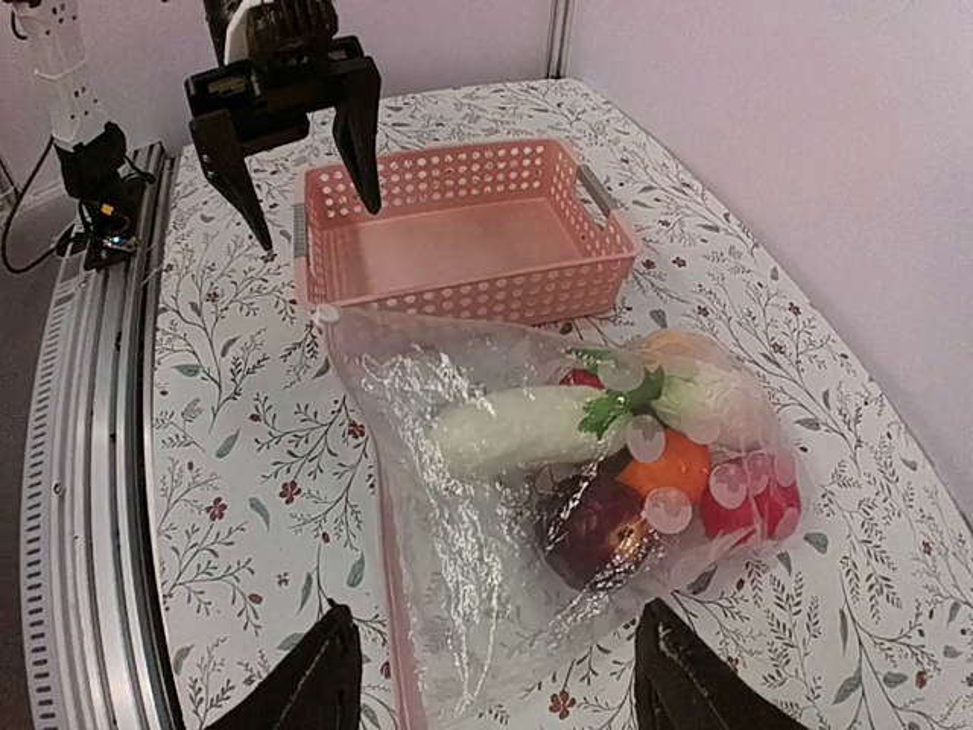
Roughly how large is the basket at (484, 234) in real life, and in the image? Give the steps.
Actual span: about 29.7 cm
Opposite edges: (295, 231), (630, 231)
Span in the image = 630 - 295 = 335 px
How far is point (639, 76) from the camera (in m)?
0.706
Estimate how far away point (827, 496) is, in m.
0.382
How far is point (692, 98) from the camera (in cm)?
62.2
